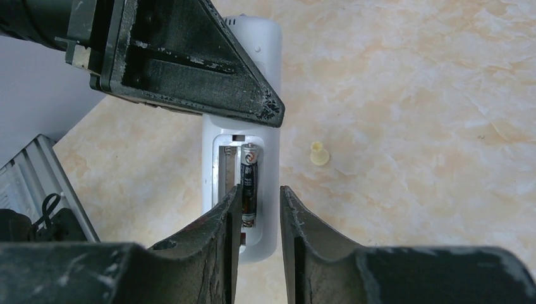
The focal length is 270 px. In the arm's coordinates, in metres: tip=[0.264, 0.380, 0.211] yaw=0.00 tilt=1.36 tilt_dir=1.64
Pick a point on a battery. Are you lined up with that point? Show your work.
Battery: at (250, 150)
Going straight down, the gripper lands at: (262, 192)
Offset right in the image ≈ -0.002 m
Offset up in the image ≈ 0.020 m
Image right, in the arm's axes = (cos(yaw), sin(yaw)) = (cos(0.00), sin(0.00)) = (1.000, 0.000)
Image up, in the arm's axes = (-sin(yaw), cos(yaw)) = (0.000, 1.000)
Move = offset right · image right + offset up · image up = -0.002 · (1.000, 0.000) + 0.020 · (0.000, 1.000) = (-0.002, 0.020) m
New position = tip + move = (0.264, 0.380) + (-0.002, 0.020) = (0.262, 0.400) m
Length of the move = √((-0.002)² + 0.020²) = 0.02010 m
Lined up (within 0.02 m)? 0.02010 ≥ 0.02, so no
